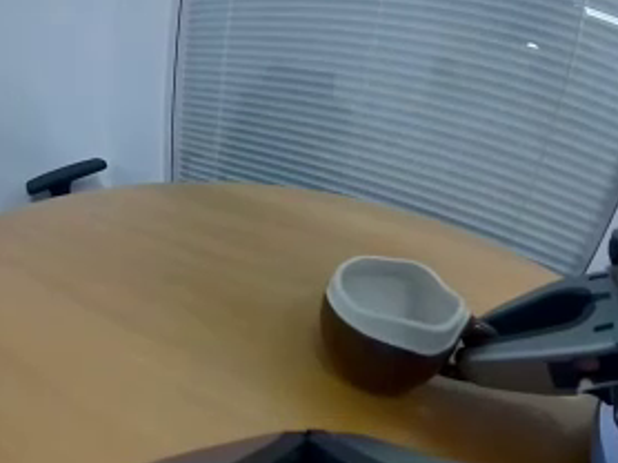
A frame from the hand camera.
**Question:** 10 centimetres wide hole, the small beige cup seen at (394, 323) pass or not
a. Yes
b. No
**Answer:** a

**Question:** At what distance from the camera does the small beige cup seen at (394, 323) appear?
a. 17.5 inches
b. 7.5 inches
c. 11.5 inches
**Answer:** b

